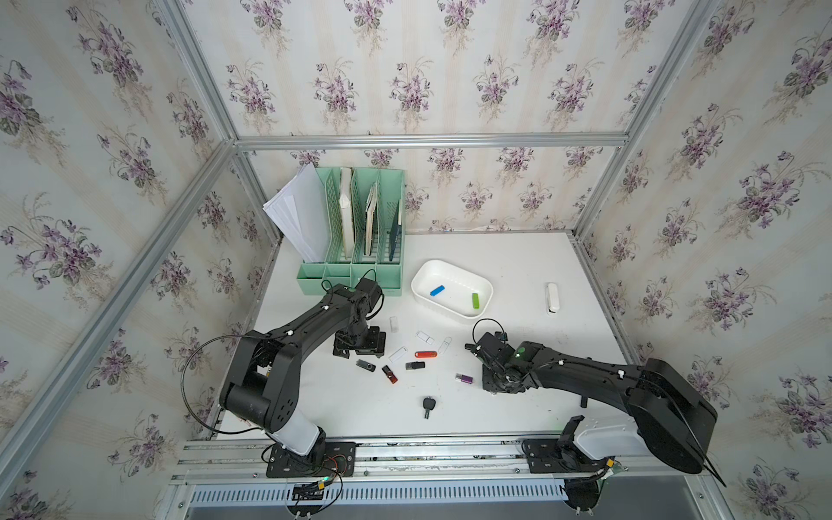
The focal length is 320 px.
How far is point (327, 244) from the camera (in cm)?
108.6
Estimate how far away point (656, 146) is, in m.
0.901
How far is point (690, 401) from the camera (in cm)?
44.5
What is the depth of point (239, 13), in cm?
73.9
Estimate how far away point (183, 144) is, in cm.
78.8
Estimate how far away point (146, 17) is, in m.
0.676
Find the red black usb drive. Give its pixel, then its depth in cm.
(388, 372), 87.7 cm
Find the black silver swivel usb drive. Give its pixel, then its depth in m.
(370, 367), 0.887 m
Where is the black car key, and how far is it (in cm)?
(428, 402), 80.1 cm
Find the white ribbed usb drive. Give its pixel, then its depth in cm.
(425, 337), 94.7 cm
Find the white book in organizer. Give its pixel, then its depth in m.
(345, 200), 0.947 m
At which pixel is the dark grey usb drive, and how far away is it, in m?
(413, 365), 0.897 m
